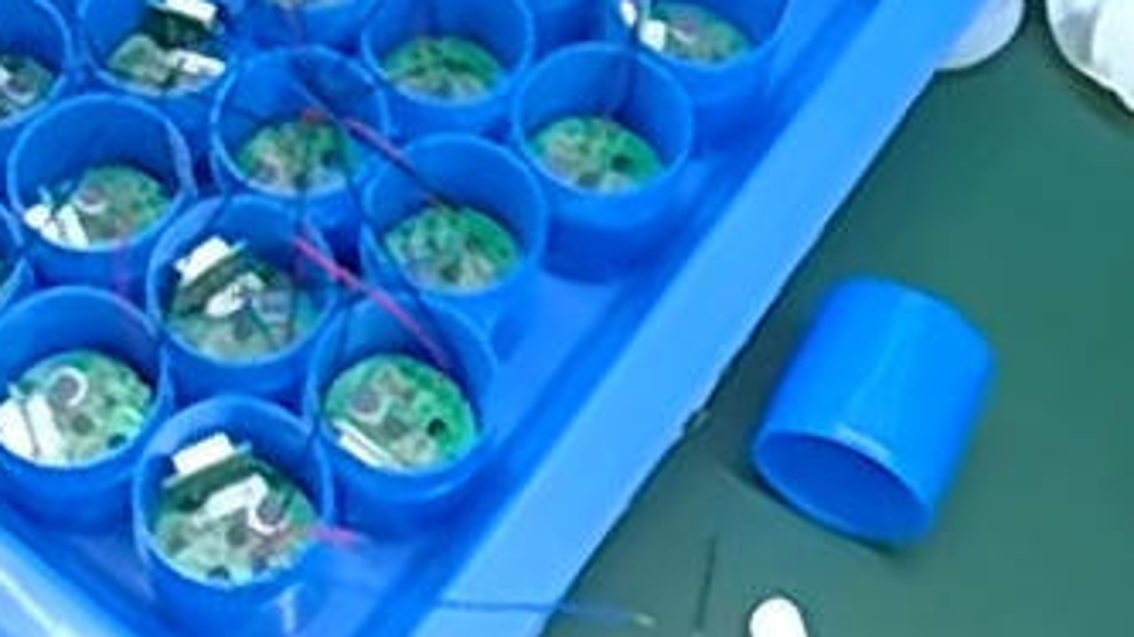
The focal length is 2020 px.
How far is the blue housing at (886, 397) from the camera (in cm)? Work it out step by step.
Opposite edges: (926, 292), (822, 526)
Actual span ≈ 4.1 cm
Span in the image = sqrt((926 - 822)^2 + (526 - 292)^2) = 256 px
Depth = focal length * actual span / span in the image = 2020 * 4.1 / 256 = 32.4 cm
